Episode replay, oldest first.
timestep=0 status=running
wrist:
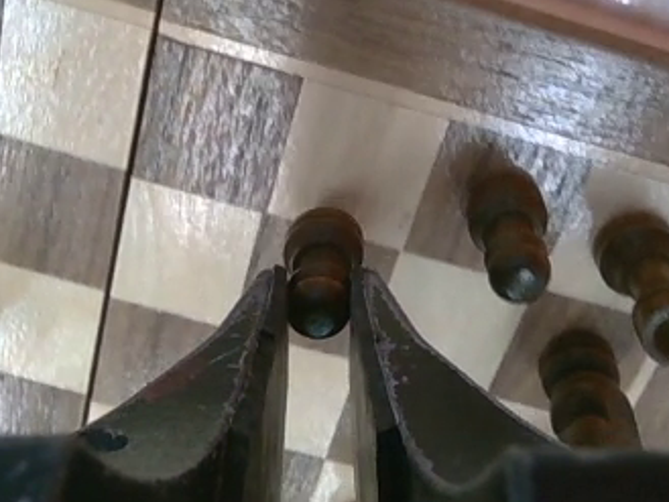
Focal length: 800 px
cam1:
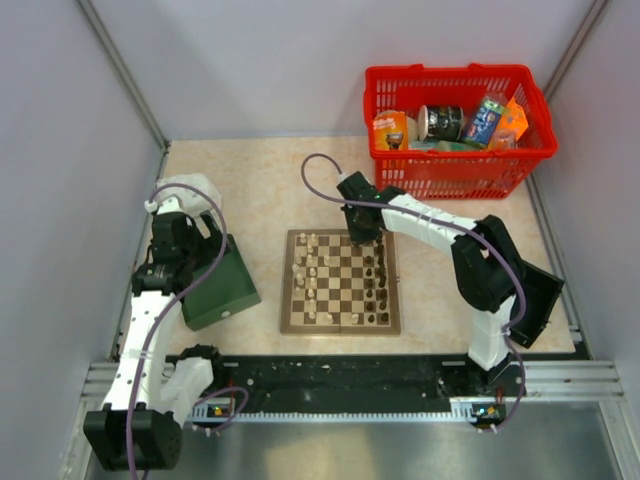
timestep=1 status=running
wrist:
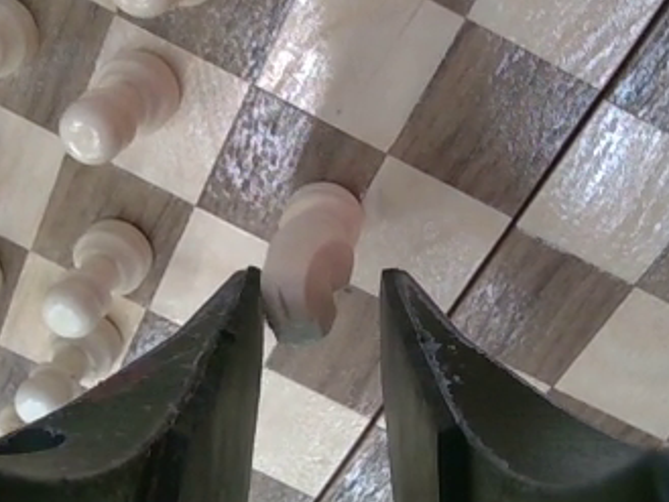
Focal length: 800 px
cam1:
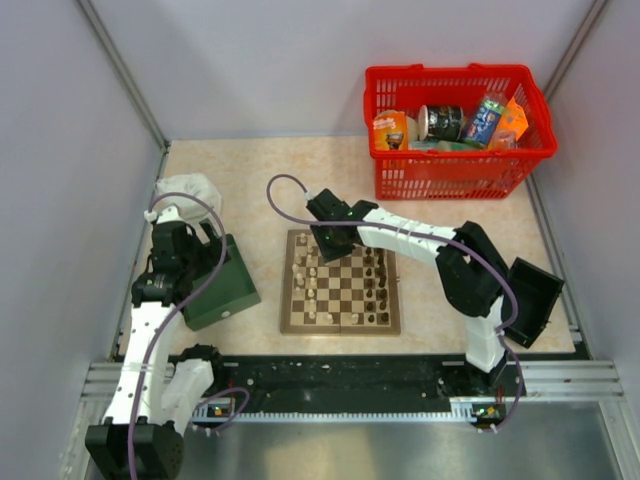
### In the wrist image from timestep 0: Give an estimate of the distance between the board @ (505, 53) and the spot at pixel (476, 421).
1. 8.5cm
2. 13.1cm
1

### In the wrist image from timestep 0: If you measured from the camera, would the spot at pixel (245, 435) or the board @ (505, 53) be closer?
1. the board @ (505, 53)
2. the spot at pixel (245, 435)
2

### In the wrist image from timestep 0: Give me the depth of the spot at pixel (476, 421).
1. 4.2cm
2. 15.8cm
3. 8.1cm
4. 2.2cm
3

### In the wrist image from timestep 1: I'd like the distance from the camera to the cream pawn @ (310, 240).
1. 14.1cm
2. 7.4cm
1

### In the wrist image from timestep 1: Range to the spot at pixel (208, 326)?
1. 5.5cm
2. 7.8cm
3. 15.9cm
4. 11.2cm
4

